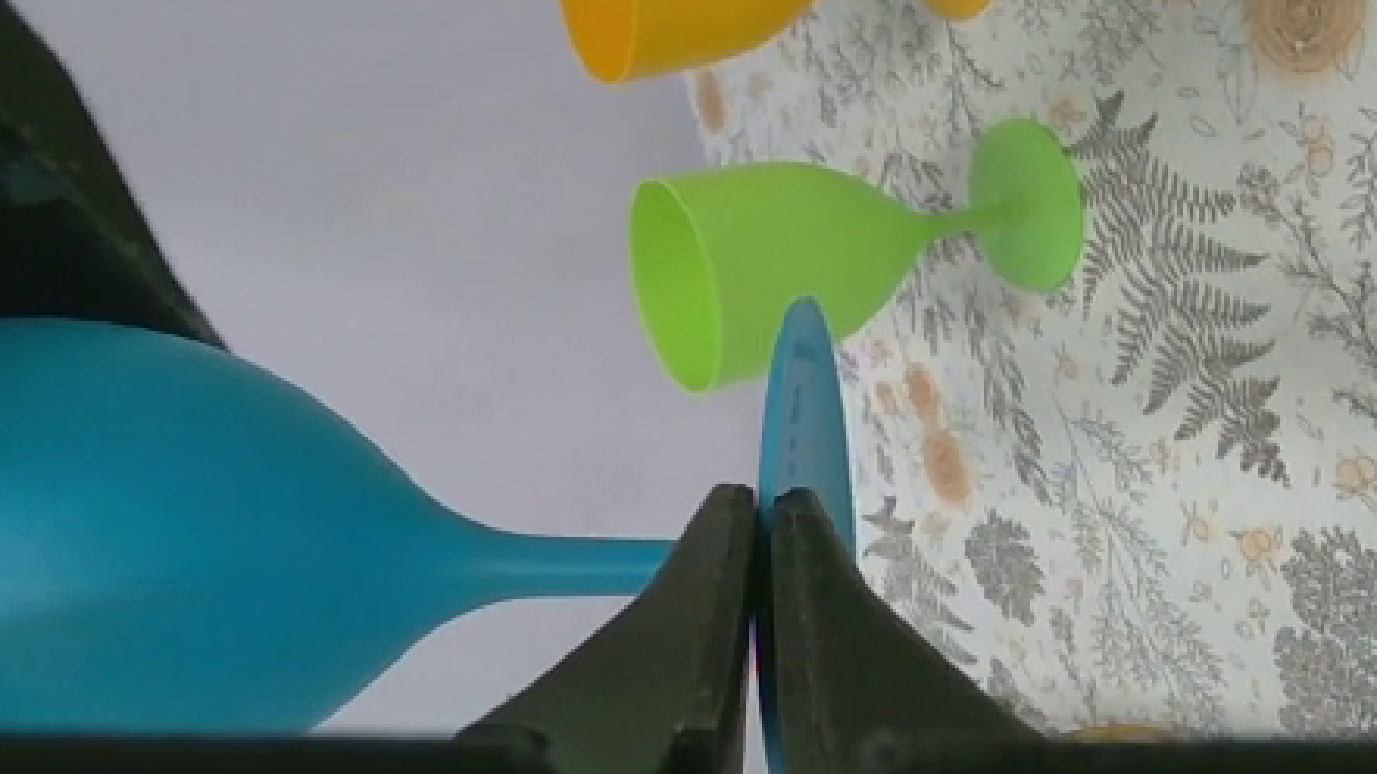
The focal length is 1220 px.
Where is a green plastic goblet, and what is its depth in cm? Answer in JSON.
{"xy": [732, 241], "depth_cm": 41.9}
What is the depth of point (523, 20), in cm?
79.0
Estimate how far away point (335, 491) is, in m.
0.173
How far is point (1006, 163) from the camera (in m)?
0.524
